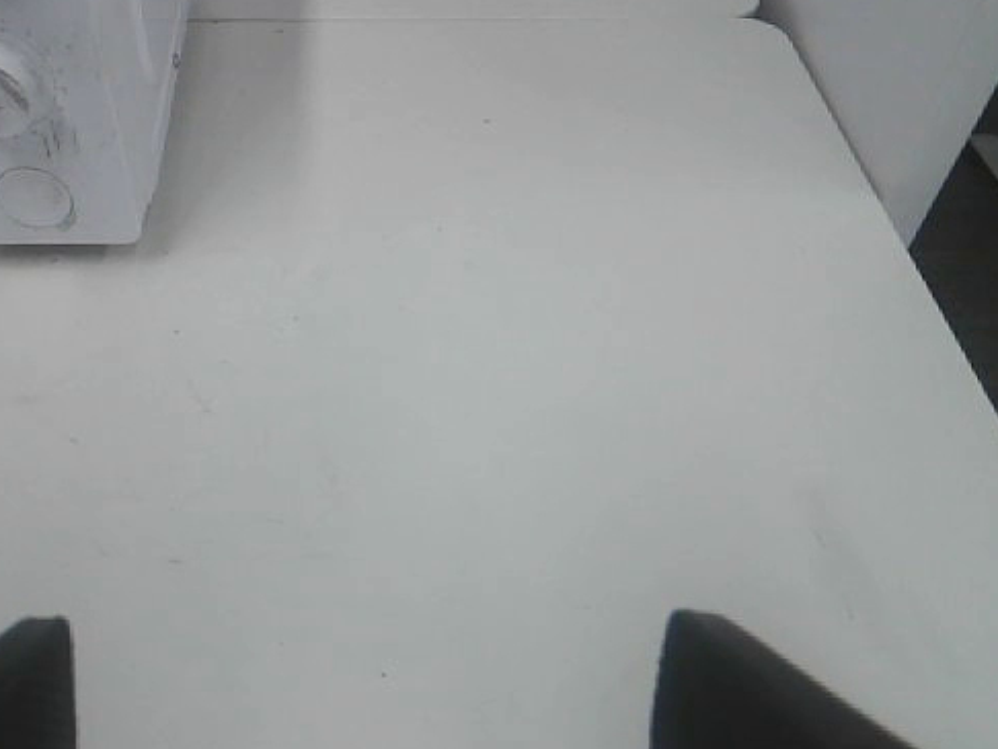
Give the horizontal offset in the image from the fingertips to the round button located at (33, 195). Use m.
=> About 0.149 metres left.
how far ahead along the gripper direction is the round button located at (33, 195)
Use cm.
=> 39.9 centimetres in the pointing direction.
